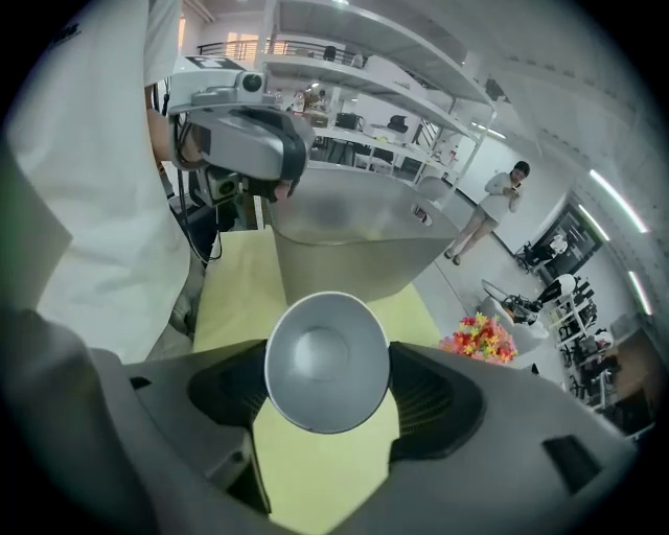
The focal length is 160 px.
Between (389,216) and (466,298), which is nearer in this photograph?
(389,216)

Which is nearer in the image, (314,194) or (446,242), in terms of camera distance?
(446,242)

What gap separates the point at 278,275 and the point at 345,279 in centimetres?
22.1

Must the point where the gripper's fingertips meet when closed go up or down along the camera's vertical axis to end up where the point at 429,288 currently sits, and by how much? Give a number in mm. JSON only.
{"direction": "down", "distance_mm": 248}

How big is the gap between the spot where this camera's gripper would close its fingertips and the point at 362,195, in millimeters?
410

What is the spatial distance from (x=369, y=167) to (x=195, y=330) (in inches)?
83.48

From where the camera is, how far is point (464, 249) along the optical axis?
1.919 meters

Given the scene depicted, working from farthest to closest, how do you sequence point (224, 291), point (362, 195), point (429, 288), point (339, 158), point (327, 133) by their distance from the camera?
point (339, 158) > point (429, 288) > point (327, 133) > point (362, 195) > point (224, 291)

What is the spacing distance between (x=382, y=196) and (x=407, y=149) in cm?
109.1

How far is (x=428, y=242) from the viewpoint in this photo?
0.804 ft

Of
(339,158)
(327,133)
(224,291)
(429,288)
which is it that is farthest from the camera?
(339,158)

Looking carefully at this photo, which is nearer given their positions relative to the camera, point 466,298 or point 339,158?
point 466,298

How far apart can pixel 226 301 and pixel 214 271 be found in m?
0.105

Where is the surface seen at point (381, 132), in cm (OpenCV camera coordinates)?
(39.1, -106.2, 101.7)

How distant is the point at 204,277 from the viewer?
0.356 meters

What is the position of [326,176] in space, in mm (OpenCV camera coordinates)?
(-14, -212, 351)

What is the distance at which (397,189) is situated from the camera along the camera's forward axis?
412 millimetres

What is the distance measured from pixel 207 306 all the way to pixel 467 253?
343.5cm

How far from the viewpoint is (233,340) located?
0.289 m

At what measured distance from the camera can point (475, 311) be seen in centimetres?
155.6

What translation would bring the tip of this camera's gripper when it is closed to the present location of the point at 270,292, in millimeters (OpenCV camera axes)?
(-150, 19, 270)

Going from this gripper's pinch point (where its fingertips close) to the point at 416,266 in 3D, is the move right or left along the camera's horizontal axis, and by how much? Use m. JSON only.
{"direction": "right", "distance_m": 0.187}

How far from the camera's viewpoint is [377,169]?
1869mm

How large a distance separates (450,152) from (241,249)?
2.000 m

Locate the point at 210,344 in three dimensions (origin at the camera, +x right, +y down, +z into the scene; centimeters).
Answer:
(-26.7, 17.7, 26.9)

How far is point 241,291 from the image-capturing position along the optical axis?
361mm

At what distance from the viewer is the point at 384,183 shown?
408mm
